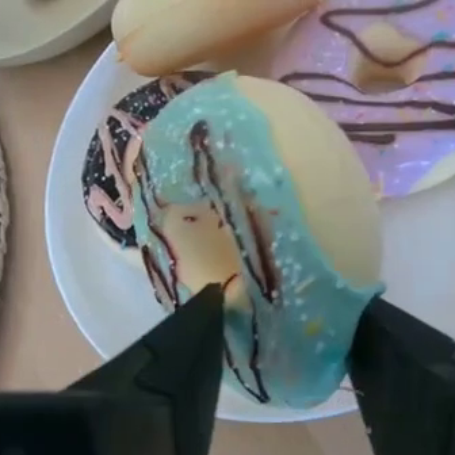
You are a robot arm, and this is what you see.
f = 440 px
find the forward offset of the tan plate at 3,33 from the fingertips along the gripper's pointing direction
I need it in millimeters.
199 millimetres
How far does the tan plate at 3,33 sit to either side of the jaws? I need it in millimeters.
Left 154 millimetres
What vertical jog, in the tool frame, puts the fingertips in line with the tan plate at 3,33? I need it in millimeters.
Up 81 millimetres
